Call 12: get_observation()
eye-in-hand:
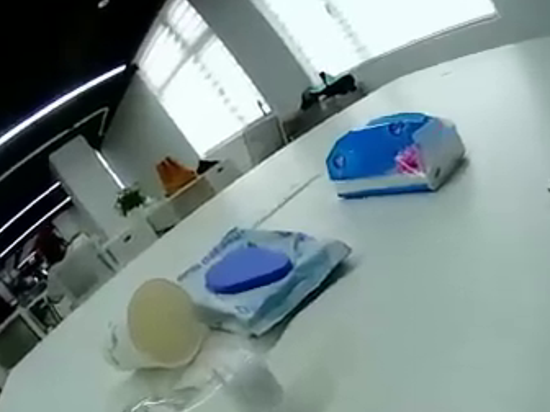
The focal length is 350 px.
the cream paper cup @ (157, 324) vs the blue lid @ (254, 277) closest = cream paper cup
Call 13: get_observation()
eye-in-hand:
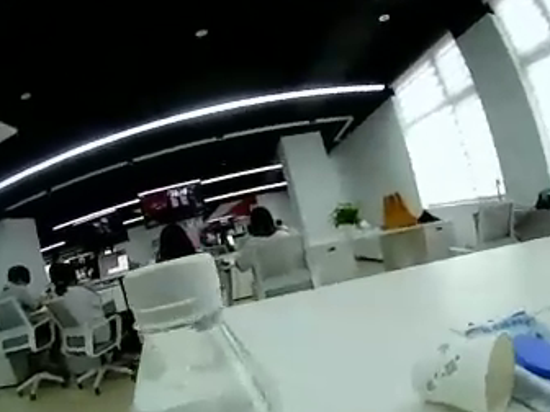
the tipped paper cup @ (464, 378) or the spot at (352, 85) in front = tipped paper cup @ (464, 378)
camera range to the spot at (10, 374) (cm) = 244.2
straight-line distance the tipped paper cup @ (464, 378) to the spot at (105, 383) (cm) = 293.5
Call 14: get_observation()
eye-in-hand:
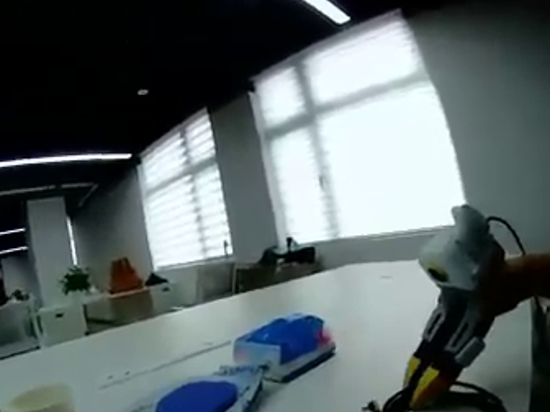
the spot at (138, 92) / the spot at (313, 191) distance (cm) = 240.6
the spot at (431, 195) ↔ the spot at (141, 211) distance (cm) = 407.0
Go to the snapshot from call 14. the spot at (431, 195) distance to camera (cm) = 244.2
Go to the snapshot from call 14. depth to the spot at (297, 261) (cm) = 283.2
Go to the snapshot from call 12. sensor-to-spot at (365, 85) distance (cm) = 258.5
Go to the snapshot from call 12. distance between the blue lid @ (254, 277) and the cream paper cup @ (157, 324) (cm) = 9.5
